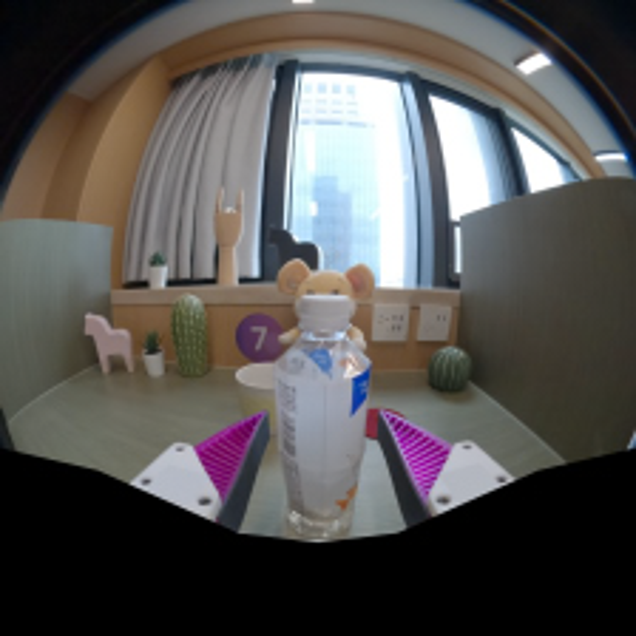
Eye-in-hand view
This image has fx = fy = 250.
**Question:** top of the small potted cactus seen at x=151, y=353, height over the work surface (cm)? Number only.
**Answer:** 9.5

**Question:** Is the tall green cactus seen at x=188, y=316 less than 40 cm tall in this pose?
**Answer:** yes

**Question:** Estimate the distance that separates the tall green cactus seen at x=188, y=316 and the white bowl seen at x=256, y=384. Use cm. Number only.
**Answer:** 23.0

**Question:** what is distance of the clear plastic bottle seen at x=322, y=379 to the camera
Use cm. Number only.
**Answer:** 13.2

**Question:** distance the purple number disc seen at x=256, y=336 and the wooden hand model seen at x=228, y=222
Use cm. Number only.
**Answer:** 32.4

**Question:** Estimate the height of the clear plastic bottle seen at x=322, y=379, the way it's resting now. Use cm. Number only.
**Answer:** 21.2

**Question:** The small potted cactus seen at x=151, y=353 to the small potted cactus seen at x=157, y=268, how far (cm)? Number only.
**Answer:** 23.1

